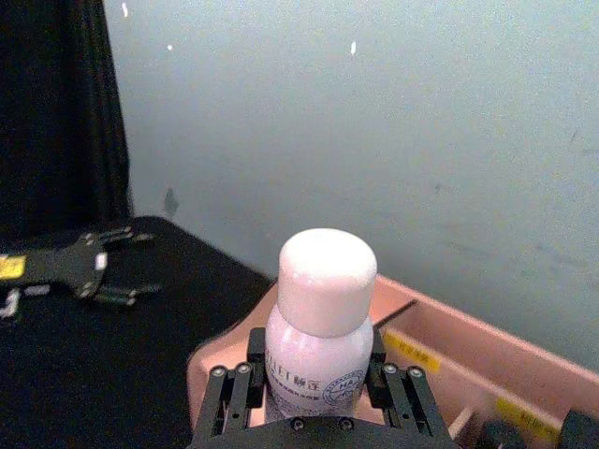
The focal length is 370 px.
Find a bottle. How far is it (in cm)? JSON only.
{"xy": [319, 327], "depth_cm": 11.5}
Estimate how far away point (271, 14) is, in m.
0.505
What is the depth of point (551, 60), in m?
0.305
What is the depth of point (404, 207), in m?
0.433
